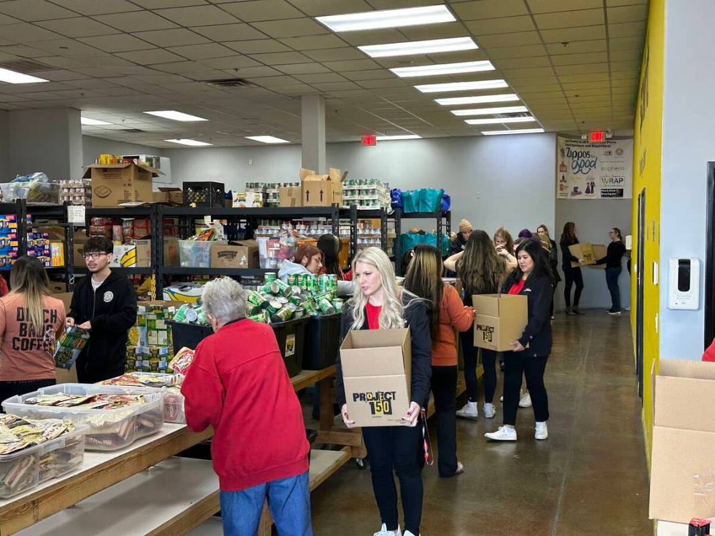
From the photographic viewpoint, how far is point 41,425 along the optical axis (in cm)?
238

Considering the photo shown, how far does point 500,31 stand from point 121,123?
8.73 m

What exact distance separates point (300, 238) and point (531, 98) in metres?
5.83

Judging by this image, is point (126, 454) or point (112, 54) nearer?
point (126, 454)

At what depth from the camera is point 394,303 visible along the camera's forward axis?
11.1ft

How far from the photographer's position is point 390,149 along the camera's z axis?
16.0 meters

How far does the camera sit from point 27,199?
267 inches

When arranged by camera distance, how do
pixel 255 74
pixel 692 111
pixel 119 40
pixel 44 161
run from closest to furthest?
pixel 692 111 < pixel 119 40 < pixel 255 74 < pixel 44 161

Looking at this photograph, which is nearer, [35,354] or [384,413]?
[384,413]

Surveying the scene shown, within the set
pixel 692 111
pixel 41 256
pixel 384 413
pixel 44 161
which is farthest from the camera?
pixel 44 161

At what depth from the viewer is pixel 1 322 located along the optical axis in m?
3.93

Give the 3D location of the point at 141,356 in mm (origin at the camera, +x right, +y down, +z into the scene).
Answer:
(-1454, 594, 4840)

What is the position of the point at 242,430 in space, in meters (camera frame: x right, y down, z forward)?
(-0.42, 0.59, 2.59)

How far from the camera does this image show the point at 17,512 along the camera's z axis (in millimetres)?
2051

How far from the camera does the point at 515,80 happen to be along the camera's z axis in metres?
9.77

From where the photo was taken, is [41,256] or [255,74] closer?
[41,256]

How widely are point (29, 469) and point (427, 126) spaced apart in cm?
1257

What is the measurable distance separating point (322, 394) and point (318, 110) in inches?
281

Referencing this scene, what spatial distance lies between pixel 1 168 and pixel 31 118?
102 cm

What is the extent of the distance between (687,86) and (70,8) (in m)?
5.41

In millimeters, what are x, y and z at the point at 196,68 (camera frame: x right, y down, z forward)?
(-2031, -2515, 9031)

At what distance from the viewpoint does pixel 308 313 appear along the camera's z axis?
4.20 m

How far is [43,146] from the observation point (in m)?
12.2
